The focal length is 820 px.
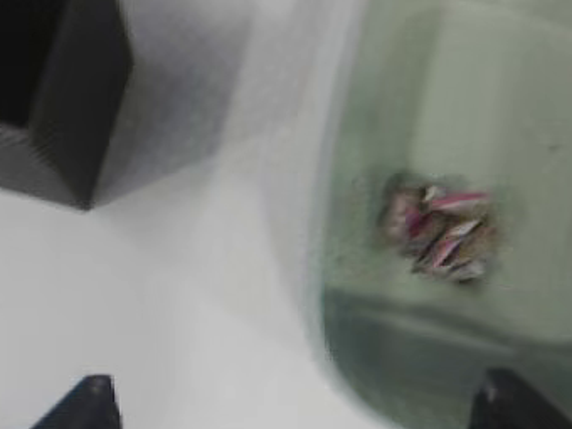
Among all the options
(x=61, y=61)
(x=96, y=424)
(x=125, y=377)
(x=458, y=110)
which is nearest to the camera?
(x=96, y=424)

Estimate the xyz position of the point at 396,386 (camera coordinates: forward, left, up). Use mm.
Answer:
(317, -43, -66)

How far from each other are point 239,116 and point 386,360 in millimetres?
114

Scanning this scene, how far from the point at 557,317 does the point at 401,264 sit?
0.067 metres

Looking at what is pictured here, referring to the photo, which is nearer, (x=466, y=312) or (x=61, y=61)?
(x=61, y=61)

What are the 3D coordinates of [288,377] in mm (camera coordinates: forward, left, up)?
(317, -1, -63)

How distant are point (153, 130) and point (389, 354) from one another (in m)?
0.129

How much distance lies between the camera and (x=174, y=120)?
1.100 feet

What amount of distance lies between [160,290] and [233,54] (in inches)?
4.02

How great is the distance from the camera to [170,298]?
1.049ft

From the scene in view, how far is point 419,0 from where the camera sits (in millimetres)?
349

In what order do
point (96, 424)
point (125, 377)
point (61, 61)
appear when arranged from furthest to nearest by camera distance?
point (125, 377), point (61, 61), point (96, 424)

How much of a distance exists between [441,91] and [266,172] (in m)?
0.082

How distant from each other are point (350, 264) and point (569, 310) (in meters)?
0.091

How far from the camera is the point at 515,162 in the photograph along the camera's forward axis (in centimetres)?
34.3

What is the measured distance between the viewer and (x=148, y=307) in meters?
0.318

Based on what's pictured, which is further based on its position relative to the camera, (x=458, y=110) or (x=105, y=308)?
(x=458, y=110)

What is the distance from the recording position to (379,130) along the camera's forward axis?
0.339 metres

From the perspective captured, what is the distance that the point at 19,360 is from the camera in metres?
0.310

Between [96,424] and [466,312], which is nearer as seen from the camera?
[96,424]

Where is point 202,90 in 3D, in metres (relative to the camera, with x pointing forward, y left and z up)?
(0.339, 0.034, 0.051)

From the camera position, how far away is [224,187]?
33.1 centimetres

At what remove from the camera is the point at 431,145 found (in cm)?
34.1
